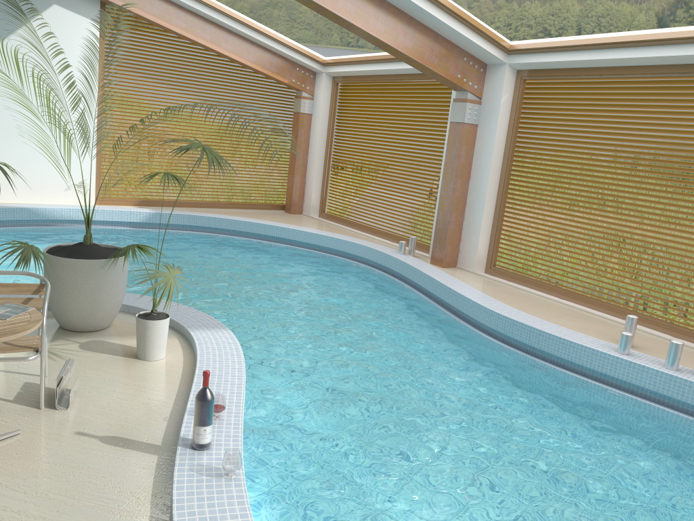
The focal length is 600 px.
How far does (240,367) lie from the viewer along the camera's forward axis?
4398 mm

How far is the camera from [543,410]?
16.7 feet

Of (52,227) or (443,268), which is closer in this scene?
(443,268)

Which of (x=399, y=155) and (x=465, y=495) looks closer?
(x=465, y=495)

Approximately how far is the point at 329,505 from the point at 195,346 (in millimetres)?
1835

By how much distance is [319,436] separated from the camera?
4.21 metres

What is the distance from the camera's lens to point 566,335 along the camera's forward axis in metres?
6.14

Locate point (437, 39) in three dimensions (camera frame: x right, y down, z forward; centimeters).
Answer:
(124, -301, 821)

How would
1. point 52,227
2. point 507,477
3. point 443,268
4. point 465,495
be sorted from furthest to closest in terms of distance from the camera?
point 52,227 > point 443,268 > point 507,477 > point 465,495

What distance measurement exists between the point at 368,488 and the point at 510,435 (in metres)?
1.43

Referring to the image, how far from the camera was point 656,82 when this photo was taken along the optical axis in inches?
284

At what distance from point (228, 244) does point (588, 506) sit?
25.8 feet

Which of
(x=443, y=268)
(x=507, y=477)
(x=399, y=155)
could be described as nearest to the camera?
(x=507, y=477)

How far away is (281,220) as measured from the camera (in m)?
12.2

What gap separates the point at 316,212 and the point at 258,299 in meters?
6.08

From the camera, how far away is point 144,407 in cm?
381

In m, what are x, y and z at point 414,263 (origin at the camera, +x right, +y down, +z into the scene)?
(1.00, 0.05, 8.94)

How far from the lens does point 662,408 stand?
17.7ft

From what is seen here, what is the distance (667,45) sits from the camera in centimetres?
661

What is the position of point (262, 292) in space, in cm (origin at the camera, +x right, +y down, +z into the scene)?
(-109, 41, 773)

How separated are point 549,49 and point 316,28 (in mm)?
11059

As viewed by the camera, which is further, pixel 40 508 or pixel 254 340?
pixel 254 340

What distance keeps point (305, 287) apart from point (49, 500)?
5.51m
